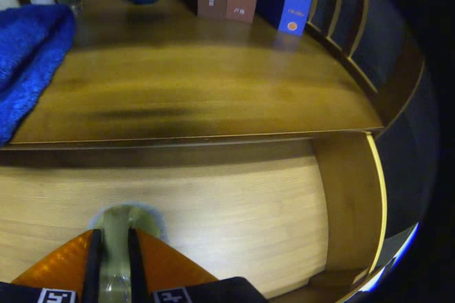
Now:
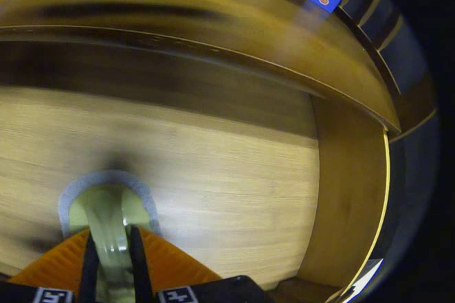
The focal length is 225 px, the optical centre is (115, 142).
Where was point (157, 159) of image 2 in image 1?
[180, 208]
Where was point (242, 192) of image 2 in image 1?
[257, 218]
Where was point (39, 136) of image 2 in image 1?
[85, 206]
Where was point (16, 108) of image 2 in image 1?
[59, 185]
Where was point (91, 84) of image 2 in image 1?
[116, 157]
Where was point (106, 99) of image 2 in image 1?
[132, 168]
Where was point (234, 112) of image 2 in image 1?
[236, 156]
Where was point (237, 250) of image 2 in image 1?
[262, 262]
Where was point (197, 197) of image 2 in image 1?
[221, 230]
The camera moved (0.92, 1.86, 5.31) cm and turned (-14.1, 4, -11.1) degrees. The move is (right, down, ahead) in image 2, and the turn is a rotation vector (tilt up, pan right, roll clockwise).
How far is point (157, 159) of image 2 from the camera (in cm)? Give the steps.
Same point in image 1: (180, 208)
Lens distortion: too large to triangulate
Depth ≈ 19.1 cm
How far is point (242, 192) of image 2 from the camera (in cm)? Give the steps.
Same point in image 1: (257, 218)
Lens distortion: too large to triangulate
Depth ≈ 18.0 cm
